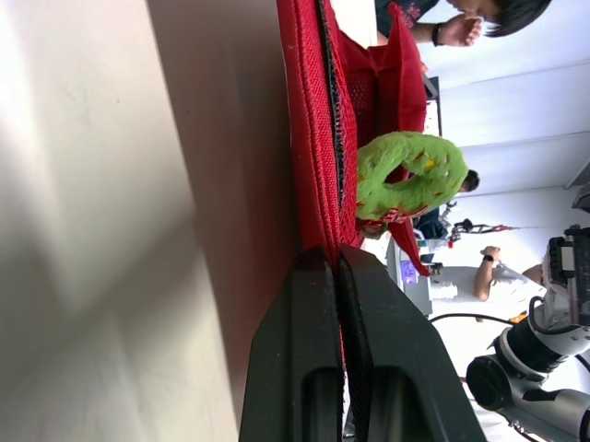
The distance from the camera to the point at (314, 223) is 0.096 meters.
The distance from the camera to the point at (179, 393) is 0.094 meters.
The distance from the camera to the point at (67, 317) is 0.067 meters.
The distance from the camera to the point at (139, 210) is 0.085 meters.
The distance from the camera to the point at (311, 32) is 0.096 meters.
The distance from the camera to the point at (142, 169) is 0.086 meters.
